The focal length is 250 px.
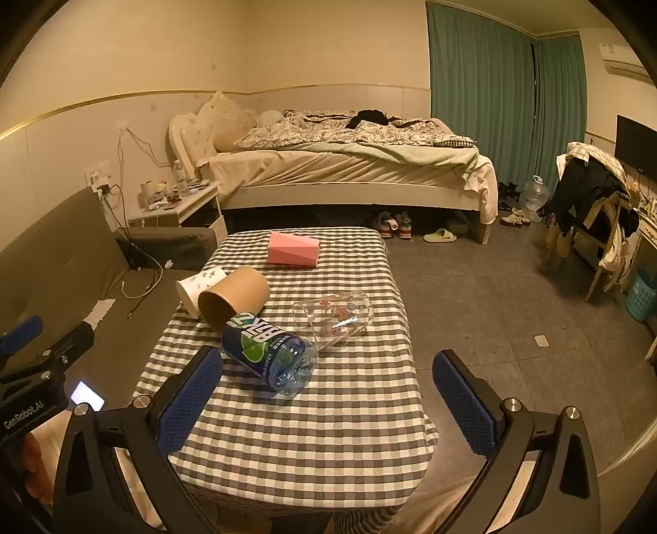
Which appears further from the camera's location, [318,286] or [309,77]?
[309,77]

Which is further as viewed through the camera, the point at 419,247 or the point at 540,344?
the point at 419,247

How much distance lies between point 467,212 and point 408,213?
520mm

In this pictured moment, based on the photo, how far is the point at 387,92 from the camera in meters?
2.202

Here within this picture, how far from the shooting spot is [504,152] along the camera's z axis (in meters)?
2.369

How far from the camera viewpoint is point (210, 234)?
2.869 ft

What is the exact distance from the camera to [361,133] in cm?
142.9

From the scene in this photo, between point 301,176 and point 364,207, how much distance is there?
0.539 meters

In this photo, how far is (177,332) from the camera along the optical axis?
36.5cm

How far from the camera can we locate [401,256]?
145.9cm

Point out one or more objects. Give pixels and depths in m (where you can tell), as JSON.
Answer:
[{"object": "brown paper cup", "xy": [233, 299], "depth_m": 0.328}, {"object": "grey sofa", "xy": [61, 255]}, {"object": "blue plastic bottle", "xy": [269, 355], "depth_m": 0.258}, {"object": "clear glass cup", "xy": [335, 314]}, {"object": "pink cup", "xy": [294, 248], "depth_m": 0.480}, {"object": "bed", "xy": [349, 168], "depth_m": 1.386}]

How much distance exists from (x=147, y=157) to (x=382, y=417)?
1663 mm

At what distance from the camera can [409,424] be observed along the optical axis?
24.3cm

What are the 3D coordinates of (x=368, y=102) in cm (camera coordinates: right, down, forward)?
(43.6, -191.1, 229.0)

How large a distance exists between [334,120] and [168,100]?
4.476 feet

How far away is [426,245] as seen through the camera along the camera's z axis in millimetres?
1548

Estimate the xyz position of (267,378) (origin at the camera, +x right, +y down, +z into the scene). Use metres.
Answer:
(-0.067, 0.112, 0.256)

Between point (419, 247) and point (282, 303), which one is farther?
point (419, 247)
